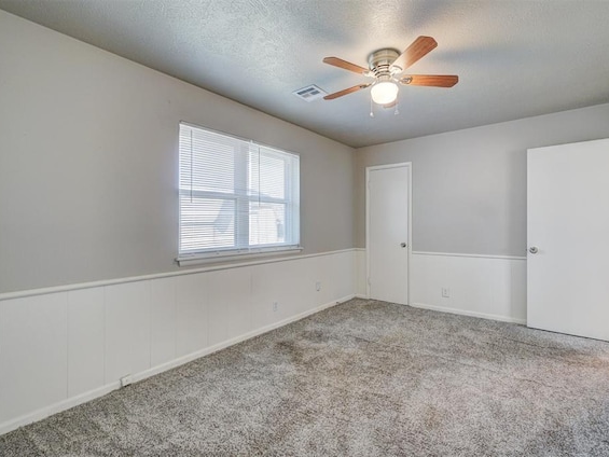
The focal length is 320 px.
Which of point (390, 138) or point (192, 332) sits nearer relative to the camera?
point (192, 332)

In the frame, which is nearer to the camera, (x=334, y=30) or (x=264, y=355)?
(x=334, y=30)

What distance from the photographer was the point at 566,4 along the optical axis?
1747mm

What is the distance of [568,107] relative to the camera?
10.8 feet

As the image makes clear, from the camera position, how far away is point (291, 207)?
401 cm

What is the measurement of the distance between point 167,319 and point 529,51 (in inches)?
135

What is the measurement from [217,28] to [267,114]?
158 centimetres

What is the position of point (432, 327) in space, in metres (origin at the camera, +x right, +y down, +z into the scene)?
(1.49, 1.14, 3.62)

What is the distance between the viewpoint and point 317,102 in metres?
3.24

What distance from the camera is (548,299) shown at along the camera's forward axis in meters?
3.38

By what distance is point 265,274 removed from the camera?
11.7ft

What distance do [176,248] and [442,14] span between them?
2.54 metres

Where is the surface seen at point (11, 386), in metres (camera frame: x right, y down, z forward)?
(-1.71, 0.92, 1.93)

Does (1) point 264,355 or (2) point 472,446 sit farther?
(1) point 264,355

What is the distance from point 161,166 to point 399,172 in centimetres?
328

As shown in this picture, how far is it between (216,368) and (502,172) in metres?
3.83

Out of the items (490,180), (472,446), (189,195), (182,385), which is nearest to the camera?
(472,446)

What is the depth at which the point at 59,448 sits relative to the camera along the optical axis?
5.80 feet

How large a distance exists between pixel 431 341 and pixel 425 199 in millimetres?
2025

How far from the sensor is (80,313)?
2207mm

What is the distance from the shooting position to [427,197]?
4.41 meters

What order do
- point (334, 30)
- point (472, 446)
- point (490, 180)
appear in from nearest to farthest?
point (472, 446) < point (334, 30) < point (490, 180)

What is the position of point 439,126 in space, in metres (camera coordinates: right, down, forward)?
(1.71, -1.29, 3.96)
